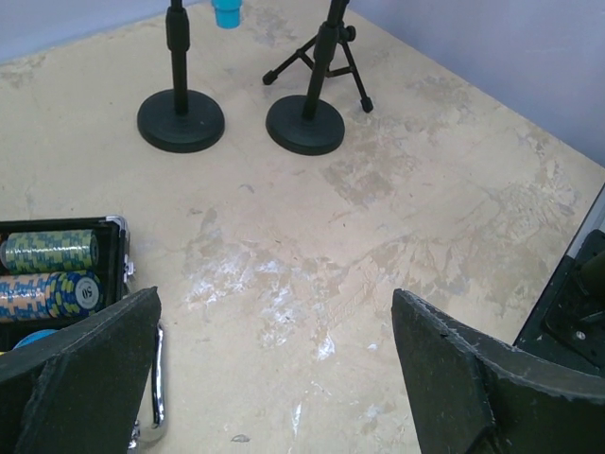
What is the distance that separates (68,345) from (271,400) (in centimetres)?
29.4

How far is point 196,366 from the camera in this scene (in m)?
0.359

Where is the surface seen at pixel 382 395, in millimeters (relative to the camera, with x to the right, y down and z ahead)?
(74, 157, 375)

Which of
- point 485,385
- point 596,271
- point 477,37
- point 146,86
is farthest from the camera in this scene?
point 477,37

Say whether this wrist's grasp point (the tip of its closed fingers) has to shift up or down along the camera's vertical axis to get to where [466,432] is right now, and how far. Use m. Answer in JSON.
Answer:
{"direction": "down", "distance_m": 0.018}

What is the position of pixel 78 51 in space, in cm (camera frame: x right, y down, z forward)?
(-32.3, -25.3, 57.8)

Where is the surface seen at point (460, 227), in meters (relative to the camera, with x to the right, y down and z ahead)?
(0.201, 0.001, 0.518)

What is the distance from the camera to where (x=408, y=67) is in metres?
0.718

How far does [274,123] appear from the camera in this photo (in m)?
0.541

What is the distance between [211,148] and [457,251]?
0.330m

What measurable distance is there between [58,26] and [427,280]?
2.068 feet

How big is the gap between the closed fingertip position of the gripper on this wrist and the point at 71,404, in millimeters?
74

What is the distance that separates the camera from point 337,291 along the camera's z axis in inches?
16.91

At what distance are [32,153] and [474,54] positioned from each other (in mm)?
704

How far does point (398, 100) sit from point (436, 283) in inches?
12.89

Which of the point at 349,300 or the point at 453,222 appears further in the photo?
the point at 453,222

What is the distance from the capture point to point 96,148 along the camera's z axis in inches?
18.88

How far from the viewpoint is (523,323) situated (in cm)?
45.1

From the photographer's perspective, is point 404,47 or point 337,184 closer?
point 337,184

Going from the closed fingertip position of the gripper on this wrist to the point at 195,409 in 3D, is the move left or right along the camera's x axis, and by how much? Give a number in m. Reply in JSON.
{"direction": "left", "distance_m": 0.081}

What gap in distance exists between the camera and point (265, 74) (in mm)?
627

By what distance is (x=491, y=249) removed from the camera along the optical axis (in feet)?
1.660

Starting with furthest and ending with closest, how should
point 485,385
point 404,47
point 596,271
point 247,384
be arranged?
point 404,47
point 596,271
point 247,384
point 485,385

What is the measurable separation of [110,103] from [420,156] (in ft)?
1.405

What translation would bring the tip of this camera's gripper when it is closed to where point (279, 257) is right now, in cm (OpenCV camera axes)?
(-1.5, 0.8, 29.2)

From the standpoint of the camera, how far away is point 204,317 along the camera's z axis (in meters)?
0.386

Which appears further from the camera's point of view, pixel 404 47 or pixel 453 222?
pixel 404 47
